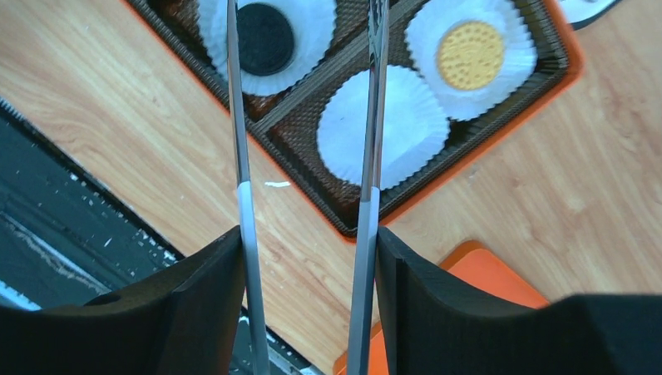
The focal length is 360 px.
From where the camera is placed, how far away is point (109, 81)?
0.257 meters

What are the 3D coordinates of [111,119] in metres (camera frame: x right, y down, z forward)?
(-0.166, -0.052, 0.266)

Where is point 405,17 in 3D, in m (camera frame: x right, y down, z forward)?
(0.052, -0.119, 0.249)

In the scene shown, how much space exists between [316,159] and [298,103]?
4.7 cm

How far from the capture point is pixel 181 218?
29.7 centimetres

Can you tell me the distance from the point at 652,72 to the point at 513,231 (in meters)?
0.170

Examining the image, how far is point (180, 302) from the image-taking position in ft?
0.255

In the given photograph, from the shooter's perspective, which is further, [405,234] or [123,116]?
[405,234]

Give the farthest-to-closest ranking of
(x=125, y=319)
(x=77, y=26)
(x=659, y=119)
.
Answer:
(x=659, y=119)
(x=77, y=26)
(x=125, y=319)

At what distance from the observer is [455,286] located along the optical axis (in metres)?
0.086

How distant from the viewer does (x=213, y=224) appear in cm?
30.1

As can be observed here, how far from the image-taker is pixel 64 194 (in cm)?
28.0

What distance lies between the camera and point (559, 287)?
360 mm

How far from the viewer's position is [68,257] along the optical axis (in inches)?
11.63

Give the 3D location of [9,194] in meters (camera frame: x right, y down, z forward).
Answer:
(-0.252, 0.005, 0.274)

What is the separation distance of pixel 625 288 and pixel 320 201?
34.3 cm

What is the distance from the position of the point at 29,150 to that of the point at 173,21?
15.7cm

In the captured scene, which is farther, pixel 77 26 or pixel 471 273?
pixel 471 273

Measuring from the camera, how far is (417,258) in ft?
0.353

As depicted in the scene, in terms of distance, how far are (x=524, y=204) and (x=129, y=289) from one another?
1.083ft

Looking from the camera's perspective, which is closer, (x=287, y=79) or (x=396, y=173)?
(x=287, y=79)

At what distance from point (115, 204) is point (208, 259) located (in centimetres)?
23.2

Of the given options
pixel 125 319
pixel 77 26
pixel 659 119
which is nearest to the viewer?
pixel 125 319
